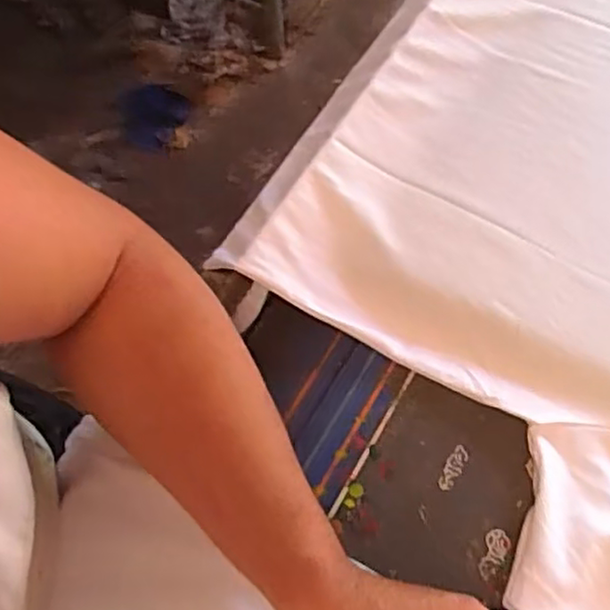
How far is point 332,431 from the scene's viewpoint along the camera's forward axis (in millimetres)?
480

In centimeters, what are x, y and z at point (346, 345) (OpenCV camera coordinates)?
(3.5, 3.2, 50.8)

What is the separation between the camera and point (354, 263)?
0.522 metres

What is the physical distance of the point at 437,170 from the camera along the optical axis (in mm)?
551

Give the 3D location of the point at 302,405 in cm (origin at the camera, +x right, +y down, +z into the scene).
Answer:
(0.1, 7.5, 49.1)

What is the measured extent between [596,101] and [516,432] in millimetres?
302

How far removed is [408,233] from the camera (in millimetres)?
528

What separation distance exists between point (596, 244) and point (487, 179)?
10.1cm

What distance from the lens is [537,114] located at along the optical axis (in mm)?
569

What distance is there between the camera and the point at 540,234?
52.0 cm

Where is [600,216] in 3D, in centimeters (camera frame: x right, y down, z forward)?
(24.0, -6.9, 52.6)

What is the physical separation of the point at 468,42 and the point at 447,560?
17.35 inches

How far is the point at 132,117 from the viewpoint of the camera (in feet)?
5.826

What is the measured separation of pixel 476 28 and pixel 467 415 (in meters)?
0.354

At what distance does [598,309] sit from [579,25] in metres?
0.283

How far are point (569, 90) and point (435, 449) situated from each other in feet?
1.108

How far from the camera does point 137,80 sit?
183.2 centimetres

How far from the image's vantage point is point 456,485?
0.460m
